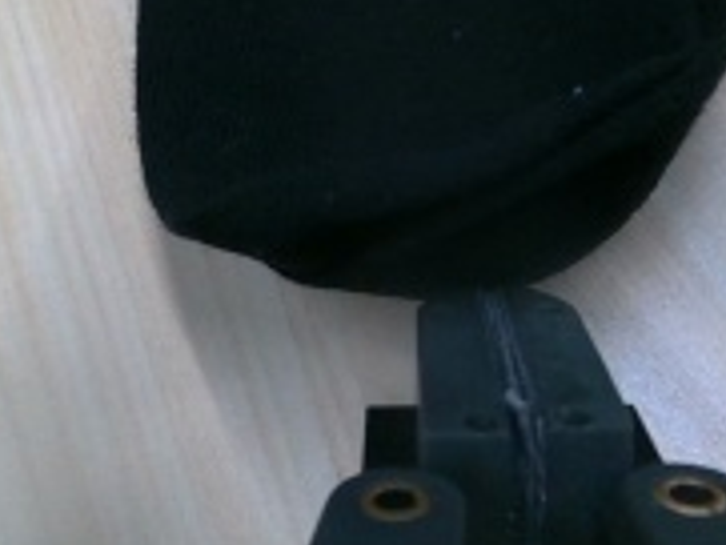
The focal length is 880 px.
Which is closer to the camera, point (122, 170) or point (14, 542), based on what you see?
point (14, 542)

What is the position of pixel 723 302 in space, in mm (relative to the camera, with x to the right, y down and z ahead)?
(49, 4, 115)

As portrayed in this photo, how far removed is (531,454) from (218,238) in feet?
0.148

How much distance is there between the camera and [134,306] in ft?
0.423

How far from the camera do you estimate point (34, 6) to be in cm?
15.9

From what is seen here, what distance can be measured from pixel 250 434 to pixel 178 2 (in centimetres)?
7.3

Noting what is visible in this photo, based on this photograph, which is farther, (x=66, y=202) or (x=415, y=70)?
(x=66, y=202)

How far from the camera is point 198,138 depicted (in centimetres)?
11.6

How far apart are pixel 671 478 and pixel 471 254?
3.9cm

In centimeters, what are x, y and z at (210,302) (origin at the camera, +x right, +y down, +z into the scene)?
(-2.2, 0.4, 12.7)

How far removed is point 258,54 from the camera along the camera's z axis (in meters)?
0.126

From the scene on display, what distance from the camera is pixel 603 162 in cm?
9.8

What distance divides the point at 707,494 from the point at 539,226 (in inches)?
1.64

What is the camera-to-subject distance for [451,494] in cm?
6.4

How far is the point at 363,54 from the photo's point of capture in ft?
0.391

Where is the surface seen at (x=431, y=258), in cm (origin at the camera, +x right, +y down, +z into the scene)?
(0.8, -0.1, 9.7)

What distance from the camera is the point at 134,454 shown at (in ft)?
0.389

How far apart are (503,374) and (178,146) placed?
5.9 cm

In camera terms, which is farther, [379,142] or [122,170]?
[122,170]

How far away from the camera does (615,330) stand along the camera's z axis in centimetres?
11.5

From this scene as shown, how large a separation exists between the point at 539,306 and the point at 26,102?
0.101 m
